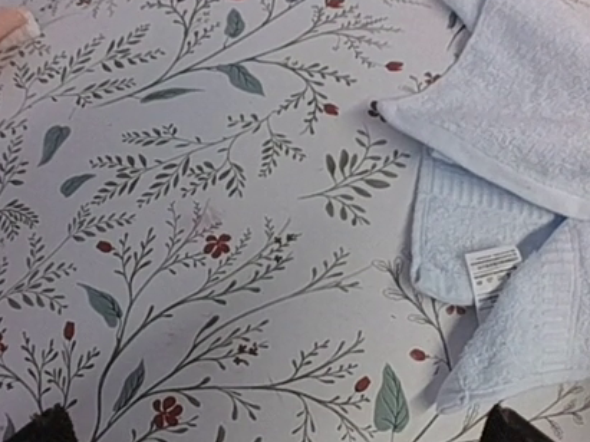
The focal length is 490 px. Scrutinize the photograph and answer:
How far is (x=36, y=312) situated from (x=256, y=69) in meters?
0.200

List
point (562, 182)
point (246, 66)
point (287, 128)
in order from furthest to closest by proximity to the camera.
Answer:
point (246, 66), point (287, 128), point (562, 182)

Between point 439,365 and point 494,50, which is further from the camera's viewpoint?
point 494,50

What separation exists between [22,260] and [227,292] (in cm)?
12.4

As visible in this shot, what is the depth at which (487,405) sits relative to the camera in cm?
21.7

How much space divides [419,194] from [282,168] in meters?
0.078

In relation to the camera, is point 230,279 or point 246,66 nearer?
point 230,279

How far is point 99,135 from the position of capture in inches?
11.31

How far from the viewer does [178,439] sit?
0.214 meters

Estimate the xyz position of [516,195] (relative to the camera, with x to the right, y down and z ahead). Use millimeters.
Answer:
(127, -13, 262)

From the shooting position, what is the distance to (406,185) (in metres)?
0.268

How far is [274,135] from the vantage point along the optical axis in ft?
0.930

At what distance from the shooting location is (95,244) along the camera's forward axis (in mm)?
256

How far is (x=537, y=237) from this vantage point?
0.249 m

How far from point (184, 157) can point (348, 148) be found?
9.5cm

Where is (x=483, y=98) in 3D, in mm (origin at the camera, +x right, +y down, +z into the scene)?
(118, -75, 284)

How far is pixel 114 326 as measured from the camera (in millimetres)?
237

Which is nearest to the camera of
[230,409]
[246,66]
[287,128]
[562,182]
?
[230,409]

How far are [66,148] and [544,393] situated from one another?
30.9 centimetres

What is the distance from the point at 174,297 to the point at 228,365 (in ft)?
0.148

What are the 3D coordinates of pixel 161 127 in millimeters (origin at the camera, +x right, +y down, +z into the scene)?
(-82, -57, 288)

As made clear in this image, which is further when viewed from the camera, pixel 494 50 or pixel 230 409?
pixel 494 50

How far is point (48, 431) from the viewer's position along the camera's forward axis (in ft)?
0.271
